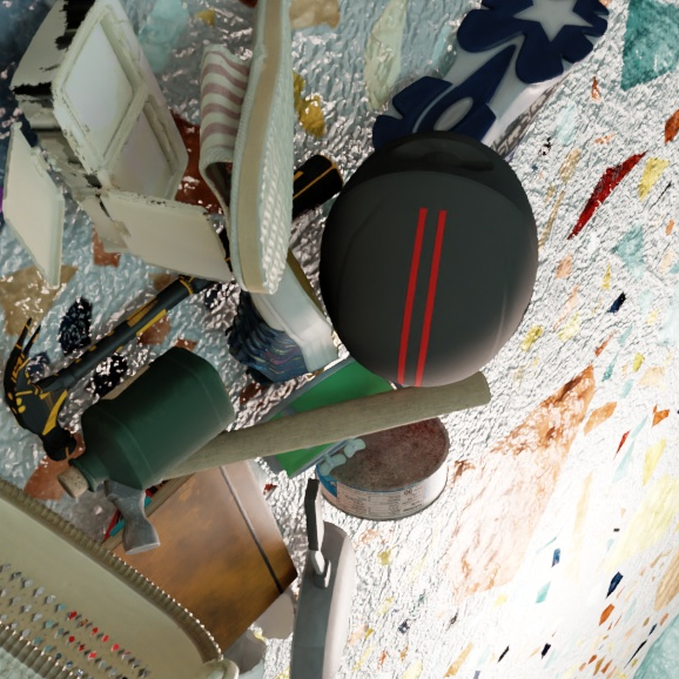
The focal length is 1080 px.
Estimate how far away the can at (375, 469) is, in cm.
103.4
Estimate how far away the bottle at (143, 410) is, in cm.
77.9
